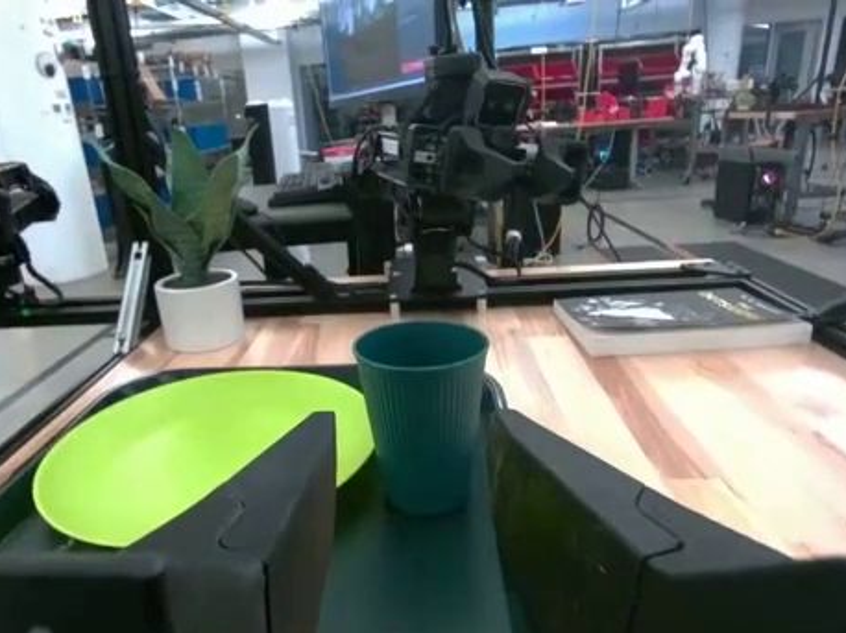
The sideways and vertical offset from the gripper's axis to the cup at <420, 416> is 2.5 centimetres to the right and 10.6 centimetres down.
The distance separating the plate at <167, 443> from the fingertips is 41.2 centimetres.
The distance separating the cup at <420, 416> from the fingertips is 23.3 centimetres.
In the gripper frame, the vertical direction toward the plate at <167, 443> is down.
